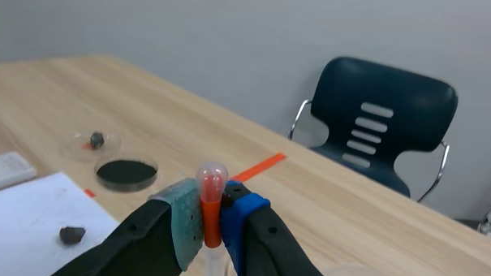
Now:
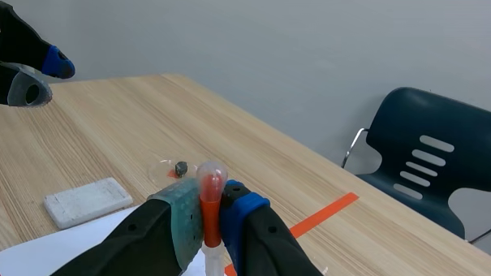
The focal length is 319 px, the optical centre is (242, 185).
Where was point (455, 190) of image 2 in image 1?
[399, 154]
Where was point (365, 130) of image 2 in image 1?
[309, 102]
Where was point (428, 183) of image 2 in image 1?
[373, 151]
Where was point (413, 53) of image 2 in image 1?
[347, 22]
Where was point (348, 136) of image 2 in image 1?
[292, 109]
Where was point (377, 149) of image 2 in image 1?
[323, 121]
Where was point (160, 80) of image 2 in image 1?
[87, 61]
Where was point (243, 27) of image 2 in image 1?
[177, 5]
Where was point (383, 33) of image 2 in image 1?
[316, 3]
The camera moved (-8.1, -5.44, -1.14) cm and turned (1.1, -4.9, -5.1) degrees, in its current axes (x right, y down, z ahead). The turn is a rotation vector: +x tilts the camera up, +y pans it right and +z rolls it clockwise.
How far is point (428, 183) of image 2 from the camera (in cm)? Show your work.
Match in image 1: (373, 151)
Lens distortion: small
With the camera's turn undone = (373, 151) rotated by (-1.1, 4.9, 5.1) degrees = (408, 169)
Parallax in x = 408 - 428 = -20 px
Pixels from centre = 408 - 242 = 166 px
Depth = (focal length · move right - pixels from centre · move ahead) / parallax = (319 · (-8.1) - 166 · (-1.14)) / (-20) = (-2583.9 - (-189.24)) / (-20) = -2394.66 / (-20) = 119.7 cm
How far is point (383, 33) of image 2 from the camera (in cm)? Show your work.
Match in image 1: (316, 3)
Lens distortion: small
With the camera's turn undone = (316, 3) rotated by (-1.1, 4.9, 5.1) degrees = (360, 15)
Parallax in x = 360 - 383 = -23 px
Pixels from centre = 360 - 242 = 118 px
Depth = (focal length · move right - pixels from centre · move ahead) / parallax = (319 · (-8.1) - 118 · (-1.14)) / (-23) = (-2583.9 - (-134.52)) / (-23) = -2449.38 / (-23) = 106.5 cm
